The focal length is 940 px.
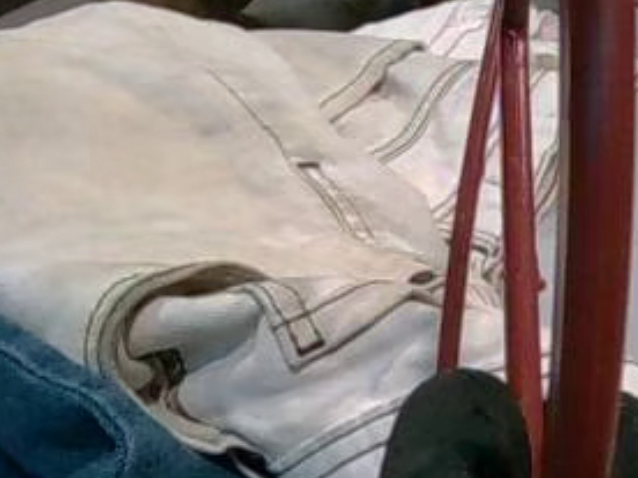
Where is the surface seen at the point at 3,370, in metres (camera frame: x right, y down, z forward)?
(-0.068, 0.029, 0.212)

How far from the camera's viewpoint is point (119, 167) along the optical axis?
31.6 centimetres

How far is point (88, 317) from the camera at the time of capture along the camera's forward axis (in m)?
0.222

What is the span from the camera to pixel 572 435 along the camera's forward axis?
0.058 meters

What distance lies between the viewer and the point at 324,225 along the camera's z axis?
31.9 centimetres

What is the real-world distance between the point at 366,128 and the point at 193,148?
10.8cm

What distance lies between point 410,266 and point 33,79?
0.518 ft

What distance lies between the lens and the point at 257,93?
375mm

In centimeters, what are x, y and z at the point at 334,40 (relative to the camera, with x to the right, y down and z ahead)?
(0.9, -10.0, 49.2)

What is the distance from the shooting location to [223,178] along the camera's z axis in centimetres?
33.7

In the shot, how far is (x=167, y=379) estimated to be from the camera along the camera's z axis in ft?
0.756

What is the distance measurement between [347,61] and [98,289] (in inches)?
10.51

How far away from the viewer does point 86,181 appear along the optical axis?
11.86 inches

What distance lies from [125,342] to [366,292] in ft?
0.185

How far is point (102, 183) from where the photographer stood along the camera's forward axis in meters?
0.303

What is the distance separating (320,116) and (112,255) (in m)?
0.174

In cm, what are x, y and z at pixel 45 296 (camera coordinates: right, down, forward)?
(-6.4, 1.4, 23.0)
